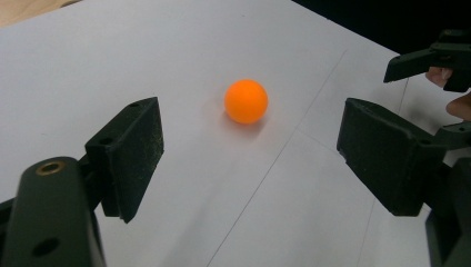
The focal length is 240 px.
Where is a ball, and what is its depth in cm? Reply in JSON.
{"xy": [244, 100], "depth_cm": 20.6}
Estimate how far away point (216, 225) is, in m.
0.17
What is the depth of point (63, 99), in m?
0.21
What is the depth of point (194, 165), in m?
0.20
